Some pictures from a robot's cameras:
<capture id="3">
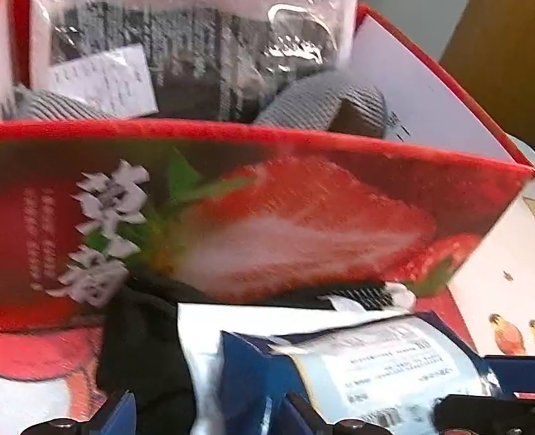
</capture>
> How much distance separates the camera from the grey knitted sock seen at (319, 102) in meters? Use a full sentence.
From the lens, the grey knitted sock seen at (319, 102) is about 0.337 metres away.
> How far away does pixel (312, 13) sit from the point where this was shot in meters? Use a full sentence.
From the viewpoint of this photo, pixel (312, 13) is 0.352 metres away.
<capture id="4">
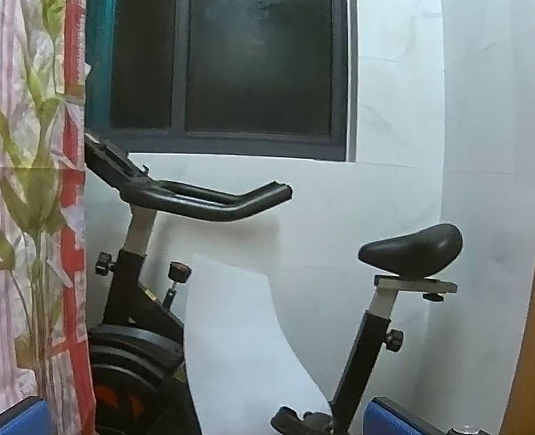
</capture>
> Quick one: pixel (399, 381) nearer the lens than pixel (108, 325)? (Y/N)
N
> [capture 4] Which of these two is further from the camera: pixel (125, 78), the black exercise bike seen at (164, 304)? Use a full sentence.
Between pixel (125, 78) and the black exercise bike seen at (164, 304), the object deeper in the scene is pixel (125, 78).
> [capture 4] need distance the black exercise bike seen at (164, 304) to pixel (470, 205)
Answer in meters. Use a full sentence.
The estimated distance from pixel (470, 205) to the black exercise bike seen at (164, 304) is 0.800 metres.
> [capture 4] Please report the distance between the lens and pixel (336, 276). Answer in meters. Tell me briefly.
The distance between the lens and pixel (336, 276) is 1.370 metres.
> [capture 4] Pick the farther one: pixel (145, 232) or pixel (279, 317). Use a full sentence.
In terms of distance to the camera, between pixel (145, 232) and pixel (279, 317) the larger belongs to pixel (279, 317).
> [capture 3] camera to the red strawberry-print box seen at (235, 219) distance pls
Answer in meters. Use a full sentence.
The distance between the lens and the red strawberry-print box seen at (235, 219) is 0.216 metres.
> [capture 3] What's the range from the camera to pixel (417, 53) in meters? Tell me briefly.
Pixel (417, 53) sits 0.363 metres from the camera.
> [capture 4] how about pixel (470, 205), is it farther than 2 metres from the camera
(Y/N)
N
